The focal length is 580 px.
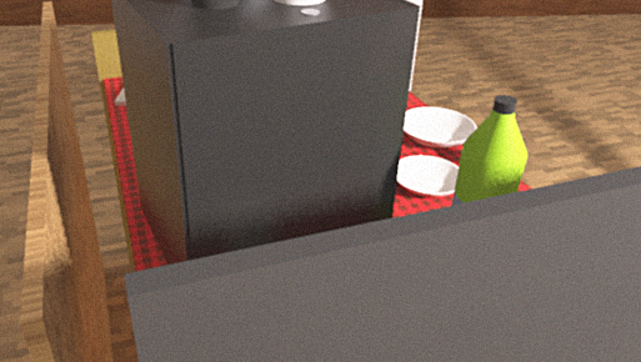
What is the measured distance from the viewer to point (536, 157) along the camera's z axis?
2.642m

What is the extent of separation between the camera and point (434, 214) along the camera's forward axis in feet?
1.360

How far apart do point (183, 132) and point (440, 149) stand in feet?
2.480

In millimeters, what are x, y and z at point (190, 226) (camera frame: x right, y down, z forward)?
(-173, 61, 761)

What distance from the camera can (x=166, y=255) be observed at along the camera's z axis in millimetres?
931

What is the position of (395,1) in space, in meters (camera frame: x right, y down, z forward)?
(0.103, -0.246, 0.786)

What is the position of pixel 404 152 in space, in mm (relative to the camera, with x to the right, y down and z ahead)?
(184, -63, 1283)

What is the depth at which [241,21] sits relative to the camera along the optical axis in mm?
692

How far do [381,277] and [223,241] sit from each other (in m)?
0.434

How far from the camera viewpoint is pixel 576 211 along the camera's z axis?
449mm

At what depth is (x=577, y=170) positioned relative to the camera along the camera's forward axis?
2566 mm

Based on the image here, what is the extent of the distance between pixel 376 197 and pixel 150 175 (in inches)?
14.10

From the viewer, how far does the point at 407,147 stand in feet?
4.271

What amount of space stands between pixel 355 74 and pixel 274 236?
10.38 inches

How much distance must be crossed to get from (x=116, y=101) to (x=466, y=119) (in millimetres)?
855

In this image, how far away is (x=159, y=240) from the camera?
0.963 metres

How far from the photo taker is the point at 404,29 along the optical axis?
77.4cm
